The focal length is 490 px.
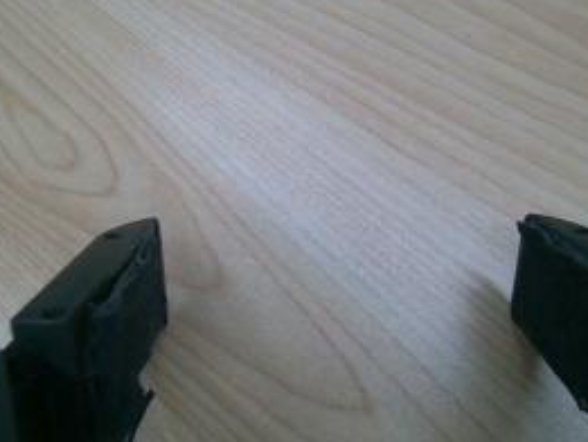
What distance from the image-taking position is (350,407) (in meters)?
0.10

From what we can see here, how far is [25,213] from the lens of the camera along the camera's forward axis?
0.12 meters

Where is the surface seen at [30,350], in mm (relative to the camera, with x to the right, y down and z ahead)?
(-33, 16, 61)

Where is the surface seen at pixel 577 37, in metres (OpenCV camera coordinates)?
(0.085, -0.055, 0.144)

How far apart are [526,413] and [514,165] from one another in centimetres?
5.9

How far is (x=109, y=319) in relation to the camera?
0.07 metres

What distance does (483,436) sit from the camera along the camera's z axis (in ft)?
0.30

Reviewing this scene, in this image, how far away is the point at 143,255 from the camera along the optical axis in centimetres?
7.9

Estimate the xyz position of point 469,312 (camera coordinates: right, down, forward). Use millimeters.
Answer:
(37, 19, 104)

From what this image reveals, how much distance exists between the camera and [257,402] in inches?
3.76

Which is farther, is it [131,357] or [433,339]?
[433,339]

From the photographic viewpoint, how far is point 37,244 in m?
0.11

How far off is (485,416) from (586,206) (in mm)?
57

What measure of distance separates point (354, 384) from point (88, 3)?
0.14 m

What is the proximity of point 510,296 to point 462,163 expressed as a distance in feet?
0.12

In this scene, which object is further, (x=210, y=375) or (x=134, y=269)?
(x=210, y=375)

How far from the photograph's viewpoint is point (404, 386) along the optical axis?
0.10m

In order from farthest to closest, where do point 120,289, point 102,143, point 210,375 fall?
point 102,143 → point 210,375 → point 120,289

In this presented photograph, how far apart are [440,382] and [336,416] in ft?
0.07

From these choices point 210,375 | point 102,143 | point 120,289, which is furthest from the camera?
point 102,143

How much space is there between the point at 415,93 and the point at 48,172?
98mm

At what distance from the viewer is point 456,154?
12.3 cm

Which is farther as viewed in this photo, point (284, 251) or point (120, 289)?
point (284, 251)
